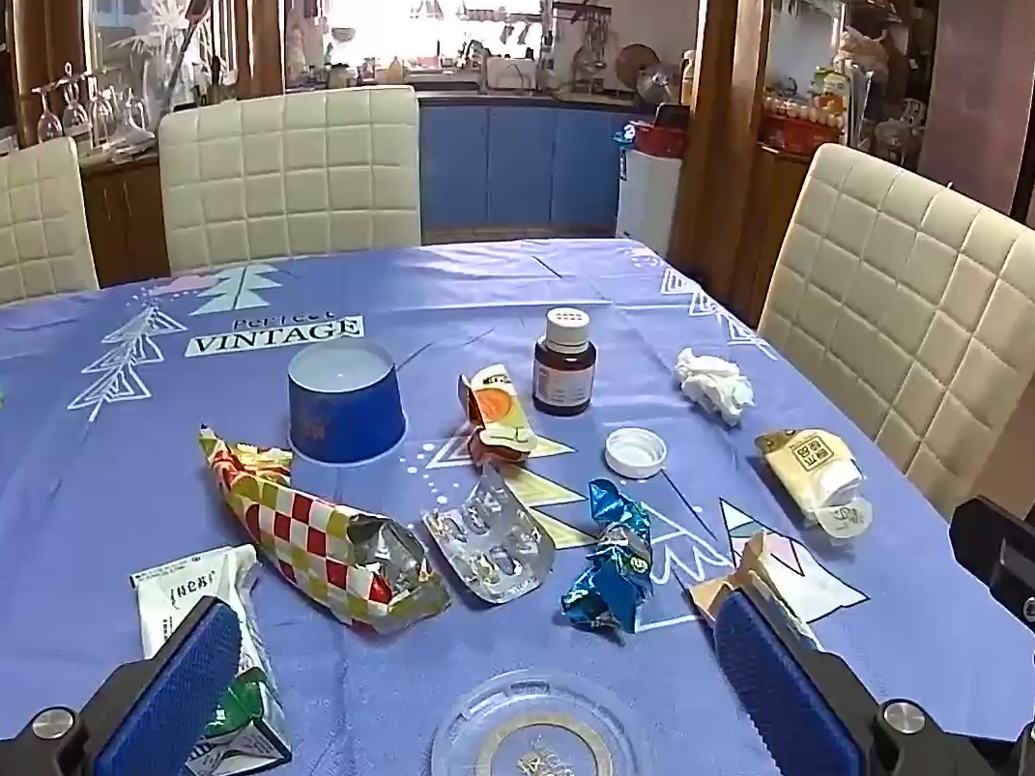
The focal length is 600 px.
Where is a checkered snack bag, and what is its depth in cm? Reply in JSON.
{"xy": [361, 566], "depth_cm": 26.3}
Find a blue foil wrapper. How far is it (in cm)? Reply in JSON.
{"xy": [609, 592], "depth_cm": 26.8}
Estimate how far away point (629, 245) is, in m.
0.75
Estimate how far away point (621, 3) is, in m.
2.96
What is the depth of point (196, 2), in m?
1.27
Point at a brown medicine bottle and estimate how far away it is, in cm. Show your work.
Location: (565, 353)
Edge pixels: (561, 414), (569, 307)
Size in pixels = sqrt((569 - 561)^2 + (414 - 307)^2) = 107 px
Physical size: about 7.6 cm
Distance = focal length * physical size / size in pixels = 600 * 7.6 / 107 = 42.6 cm
